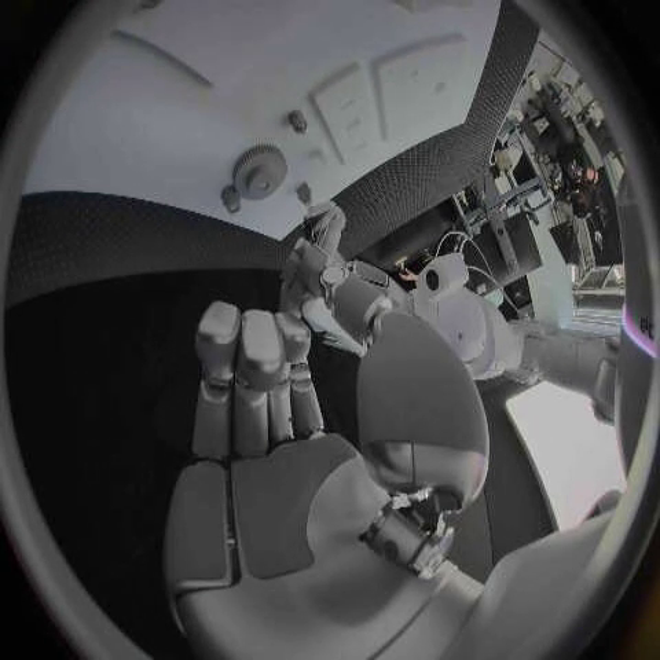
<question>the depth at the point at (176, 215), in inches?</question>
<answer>Approximately 6.2in.</answer>
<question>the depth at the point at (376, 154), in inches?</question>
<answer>Approximately 8.8in.</answer>
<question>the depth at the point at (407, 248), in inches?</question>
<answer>Approximately 51.3in.</answer>
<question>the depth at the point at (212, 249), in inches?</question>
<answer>Approximately 10.2in.</answer>
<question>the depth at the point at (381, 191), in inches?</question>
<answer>Approximately 13.4in.</answer>
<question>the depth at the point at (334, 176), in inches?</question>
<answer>Approximately 9.6in.</answer>
